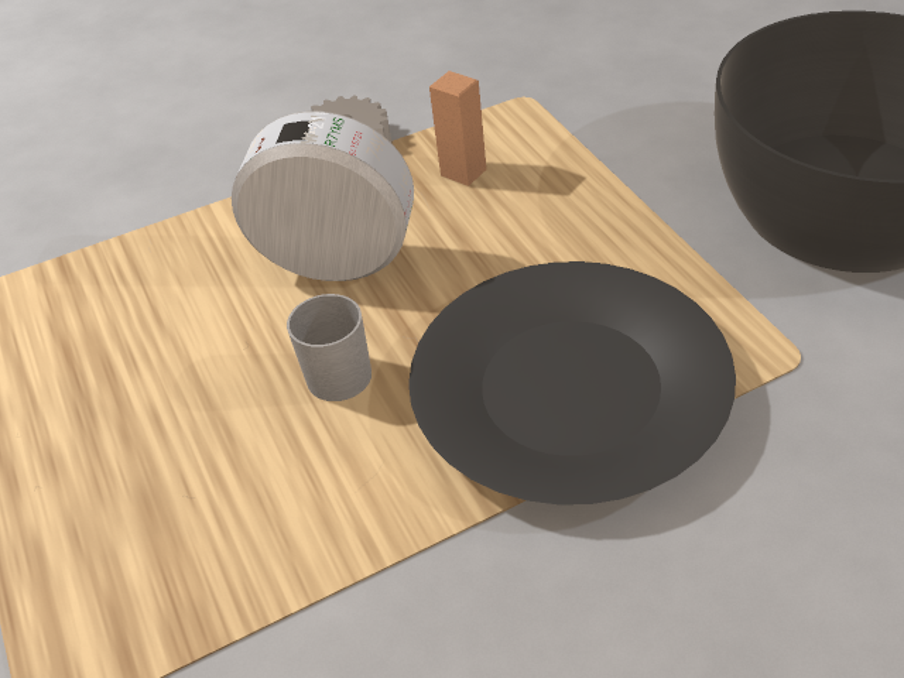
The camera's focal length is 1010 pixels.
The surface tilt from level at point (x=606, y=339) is 0°.
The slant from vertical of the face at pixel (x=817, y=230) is 14°.
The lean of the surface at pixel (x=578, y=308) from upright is 61°.
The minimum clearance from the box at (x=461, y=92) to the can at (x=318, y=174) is 5 centimeters.
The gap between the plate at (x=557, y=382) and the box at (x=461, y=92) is 9 centimeters.
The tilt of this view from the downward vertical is 44°.
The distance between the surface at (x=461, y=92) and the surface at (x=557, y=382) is 17 centimeters.
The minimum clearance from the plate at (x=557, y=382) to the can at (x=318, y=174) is 4 centimeters.
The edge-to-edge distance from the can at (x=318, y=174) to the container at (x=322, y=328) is 4 centimeters.
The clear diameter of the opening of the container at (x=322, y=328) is 3 centimeters.
